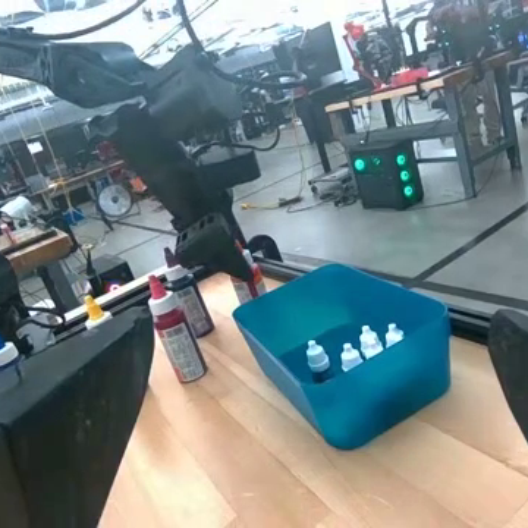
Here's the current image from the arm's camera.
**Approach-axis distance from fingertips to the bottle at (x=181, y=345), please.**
About 13.1 in

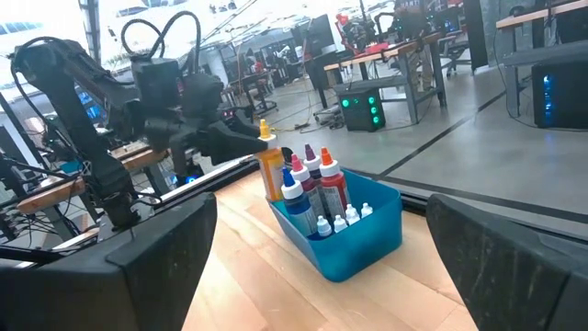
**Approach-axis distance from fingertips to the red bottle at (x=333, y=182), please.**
About 10.1 in

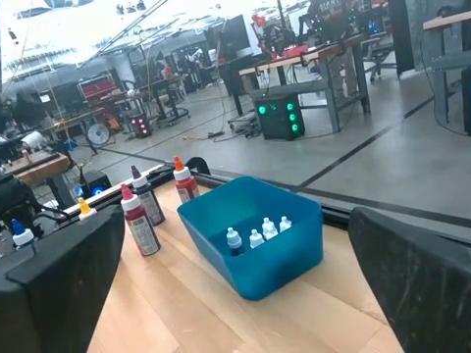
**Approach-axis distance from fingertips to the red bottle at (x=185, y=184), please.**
About 15.7 in

